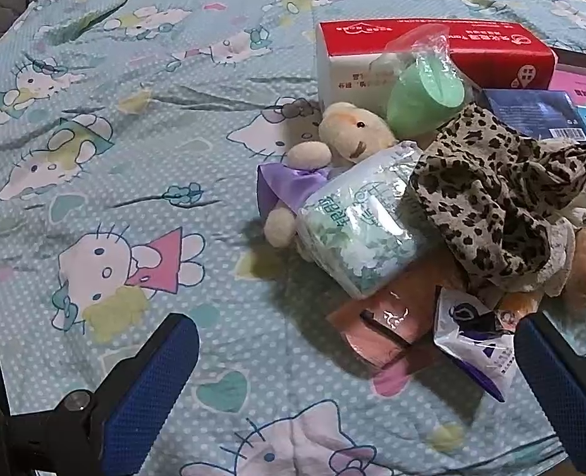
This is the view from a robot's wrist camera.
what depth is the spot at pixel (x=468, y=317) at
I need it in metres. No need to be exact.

0.18

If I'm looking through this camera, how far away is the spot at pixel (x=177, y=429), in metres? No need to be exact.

0.19

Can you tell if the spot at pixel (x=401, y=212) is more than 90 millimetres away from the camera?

Yes.

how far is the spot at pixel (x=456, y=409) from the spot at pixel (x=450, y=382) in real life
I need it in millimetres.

16

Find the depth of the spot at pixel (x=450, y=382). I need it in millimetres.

190

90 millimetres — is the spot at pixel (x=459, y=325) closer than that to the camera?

No.

